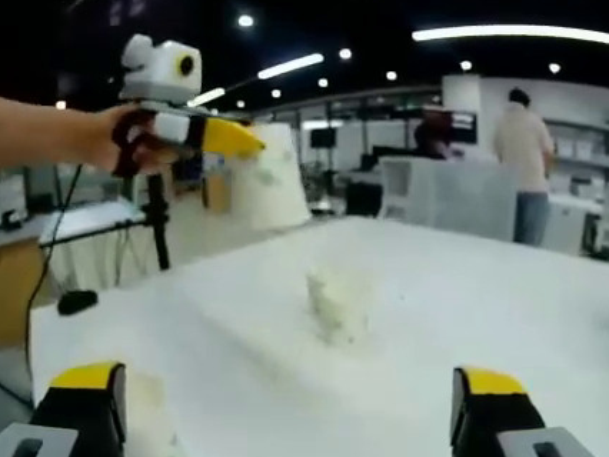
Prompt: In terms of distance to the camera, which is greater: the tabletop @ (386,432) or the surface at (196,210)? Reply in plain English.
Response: The surface at (196,210) is further.

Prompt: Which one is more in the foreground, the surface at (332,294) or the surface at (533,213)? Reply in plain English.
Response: Looks like the surface at (332,294).

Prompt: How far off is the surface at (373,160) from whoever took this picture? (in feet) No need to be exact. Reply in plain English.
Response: 17 ft, roughly.

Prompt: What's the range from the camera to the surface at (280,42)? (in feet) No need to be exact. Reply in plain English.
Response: Estimated at 13 ft.

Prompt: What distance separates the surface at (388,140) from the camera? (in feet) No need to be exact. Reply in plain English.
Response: About 18 ft from the camera.

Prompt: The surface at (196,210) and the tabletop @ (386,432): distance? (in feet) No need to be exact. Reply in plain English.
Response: My estimate is 20 ft.

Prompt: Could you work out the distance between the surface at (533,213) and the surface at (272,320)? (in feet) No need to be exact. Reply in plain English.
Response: Roughly 7 ft in a straight line.

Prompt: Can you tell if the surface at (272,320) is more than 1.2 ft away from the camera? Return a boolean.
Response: True

